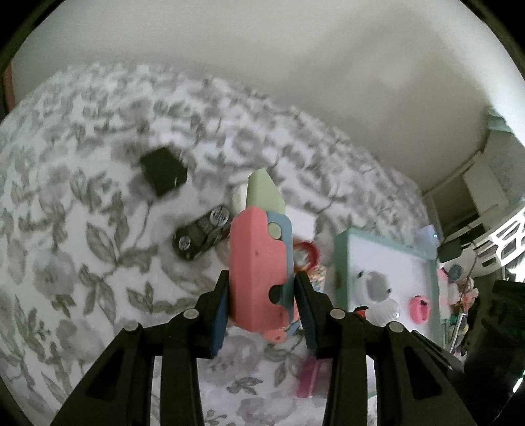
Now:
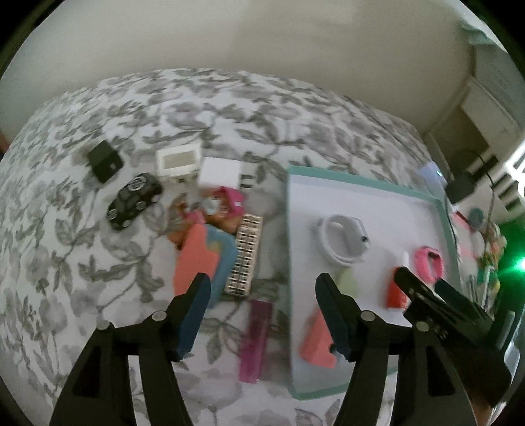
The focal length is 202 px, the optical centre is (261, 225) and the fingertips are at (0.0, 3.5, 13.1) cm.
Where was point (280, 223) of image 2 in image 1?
[332, 273]
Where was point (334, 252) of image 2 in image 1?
[367, 298]
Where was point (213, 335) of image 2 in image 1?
[281, 363]
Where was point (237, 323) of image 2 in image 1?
[299, 352]
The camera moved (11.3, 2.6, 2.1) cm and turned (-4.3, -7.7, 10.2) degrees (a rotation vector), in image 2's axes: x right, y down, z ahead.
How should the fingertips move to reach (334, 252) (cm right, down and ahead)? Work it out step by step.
Match in image 1: (367, 298)
Lens distortion: too large to triangulate
Depth by eye ≈ 18.6 cm
Right of the camera ≈ 7.1 cm
Down from the camera ≈ 2.7 cm
From the fingertips = (right, down, depth) - fingertips = (7.1, 2.7, 18.6) - (0.0, 3.5, 13.1) = (7.1, -0.8, 5.5) cm
Would the fingertips close on that exact spot? no
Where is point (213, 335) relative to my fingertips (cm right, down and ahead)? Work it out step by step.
Match in image 1: (281, 363)
Lens distortion: too large to triangulate
Depth by eye ≈ 16.0 cm
Right of the camera ≈ -4.3 cm
Down from the camera ≈ 10.0 cm
From the fingertips = (right, down, depth) - fingertips = (-4.3, 10.0, 16.0) - (0.0, 3.5, 13.1) = (-4.3, 6.5, 2.9) cm
Would the fingertips close on that exact spot? no
